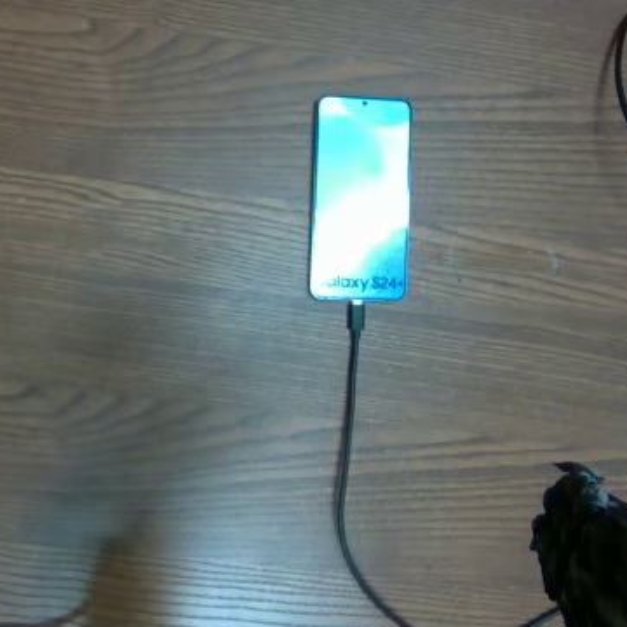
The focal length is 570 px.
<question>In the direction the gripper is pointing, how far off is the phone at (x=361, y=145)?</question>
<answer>38.0 cm</answer>
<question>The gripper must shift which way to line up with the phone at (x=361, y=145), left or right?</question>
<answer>right</answer>
